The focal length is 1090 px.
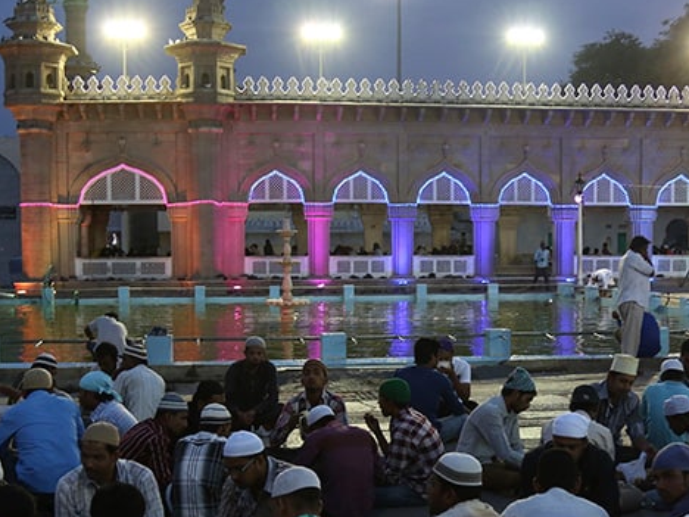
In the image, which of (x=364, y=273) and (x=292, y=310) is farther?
(x=364, y=273)

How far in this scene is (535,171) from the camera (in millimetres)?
32112

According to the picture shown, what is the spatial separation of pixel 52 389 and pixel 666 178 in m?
28.3

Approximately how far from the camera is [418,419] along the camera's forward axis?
270 inches

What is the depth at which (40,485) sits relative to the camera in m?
6.24

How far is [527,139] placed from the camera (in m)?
32.0

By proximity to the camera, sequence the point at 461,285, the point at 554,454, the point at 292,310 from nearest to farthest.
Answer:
the point at 554,454
the point at 292,310
the point at 461,285

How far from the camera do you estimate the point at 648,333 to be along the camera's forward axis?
12512mm

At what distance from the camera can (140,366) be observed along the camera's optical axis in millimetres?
8007

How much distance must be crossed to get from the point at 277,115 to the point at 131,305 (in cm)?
787

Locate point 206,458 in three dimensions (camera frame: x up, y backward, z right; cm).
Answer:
(-108, -587, -74)

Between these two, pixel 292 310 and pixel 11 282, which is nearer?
pixel 292 310

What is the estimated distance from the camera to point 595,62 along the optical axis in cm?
5190

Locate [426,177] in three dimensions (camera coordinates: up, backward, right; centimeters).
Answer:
(235, -3193, 239)

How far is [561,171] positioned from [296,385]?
69.4 feet

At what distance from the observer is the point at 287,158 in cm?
3123

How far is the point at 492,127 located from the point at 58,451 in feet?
88.1

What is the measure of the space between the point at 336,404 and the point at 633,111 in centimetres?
2630

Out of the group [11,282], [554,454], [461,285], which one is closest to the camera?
[554,454]

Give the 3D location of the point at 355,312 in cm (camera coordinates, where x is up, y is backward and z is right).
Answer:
(-114, -2280, 23)

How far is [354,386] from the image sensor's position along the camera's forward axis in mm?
12240

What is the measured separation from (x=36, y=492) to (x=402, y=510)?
2.21 m
